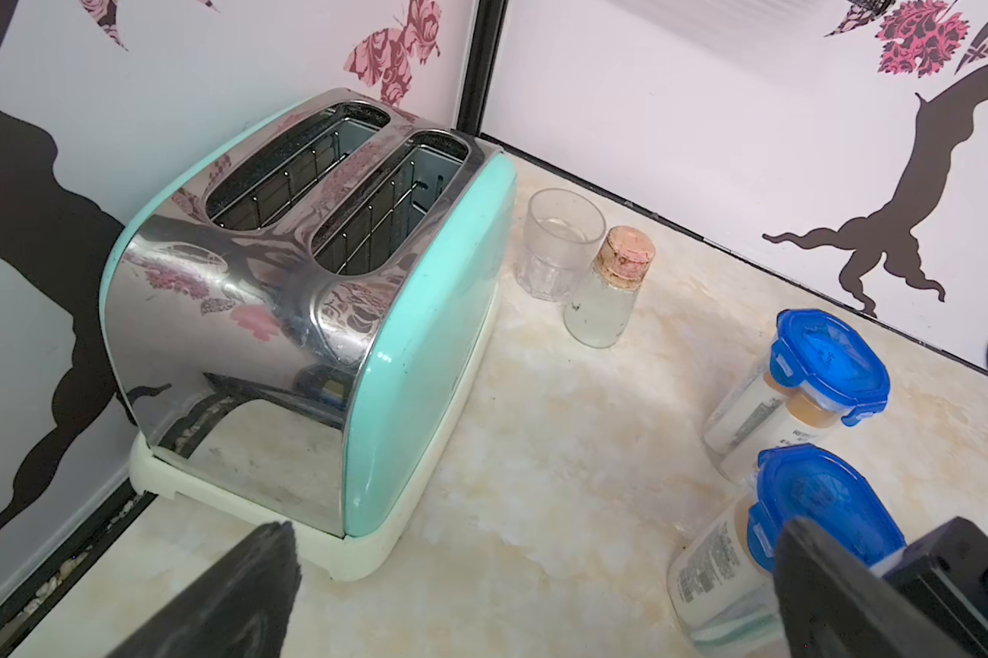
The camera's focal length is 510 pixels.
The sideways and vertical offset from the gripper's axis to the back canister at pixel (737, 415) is 179 millimetres to the right and 217 millimetres down.
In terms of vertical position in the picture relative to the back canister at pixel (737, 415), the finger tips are further down.
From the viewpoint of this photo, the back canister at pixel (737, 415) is 437 millimetres away.
